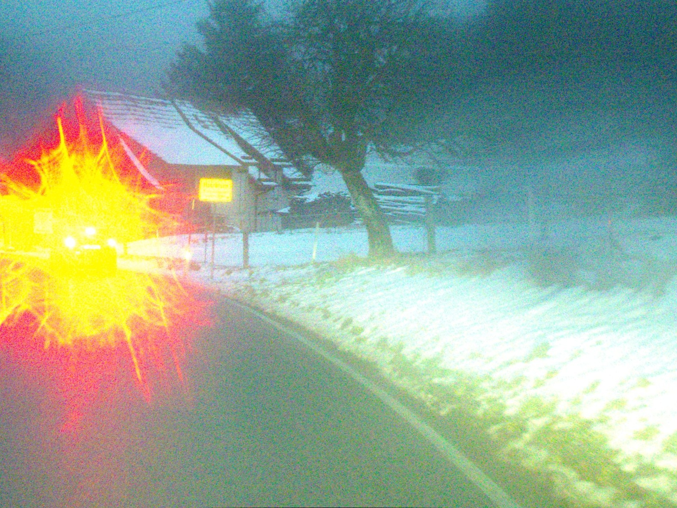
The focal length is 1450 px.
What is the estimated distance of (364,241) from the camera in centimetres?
3012

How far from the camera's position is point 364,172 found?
29.4 m

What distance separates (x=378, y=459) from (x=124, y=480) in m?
1.79

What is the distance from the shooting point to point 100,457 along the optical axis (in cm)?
980

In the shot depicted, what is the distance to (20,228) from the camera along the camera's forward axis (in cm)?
7271

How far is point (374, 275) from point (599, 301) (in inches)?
555

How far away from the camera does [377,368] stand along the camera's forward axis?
52.5 ft

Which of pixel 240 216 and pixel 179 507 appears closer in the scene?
pixel 179 507

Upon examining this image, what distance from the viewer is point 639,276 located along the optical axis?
1385 cm

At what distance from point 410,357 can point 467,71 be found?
14.0 m

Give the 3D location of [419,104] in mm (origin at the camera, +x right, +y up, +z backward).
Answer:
(1545, 2849, -27837)

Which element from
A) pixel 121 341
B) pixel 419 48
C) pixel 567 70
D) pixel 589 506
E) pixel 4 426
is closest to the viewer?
pixel 589 506

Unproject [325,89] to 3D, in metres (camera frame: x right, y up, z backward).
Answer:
(-0.25, 3.08, -27.39)

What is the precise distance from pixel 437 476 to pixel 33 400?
531 cm

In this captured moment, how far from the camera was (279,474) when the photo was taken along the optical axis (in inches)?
356

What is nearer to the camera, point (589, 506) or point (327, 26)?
point (589, 506)

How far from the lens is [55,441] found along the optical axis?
1069cm

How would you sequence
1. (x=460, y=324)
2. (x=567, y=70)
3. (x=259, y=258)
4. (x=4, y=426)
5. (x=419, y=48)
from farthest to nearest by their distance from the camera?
(x=259, y=258) → (x=567, y=70) → (x=419, y=48) → (x=460, y=324) → (x=4, y=426)

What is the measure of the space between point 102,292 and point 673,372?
35.4 metres

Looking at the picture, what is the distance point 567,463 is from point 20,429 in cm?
475

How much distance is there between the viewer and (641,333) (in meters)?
11.4

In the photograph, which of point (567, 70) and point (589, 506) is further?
point (567, 70)

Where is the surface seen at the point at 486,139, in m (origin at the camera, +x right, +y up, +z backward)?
(3.21, 2.47, -31.47)
